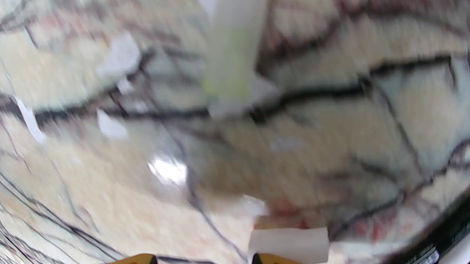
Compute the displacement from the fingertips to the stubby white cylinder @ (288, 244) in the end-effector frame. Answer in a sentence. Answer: To bring the fingertips to the stubby white cylinder @ (288, 244), the gripper must move 2.8 centimetres to the right, 0.4 centimetres down and 0.2 centimetres forward.
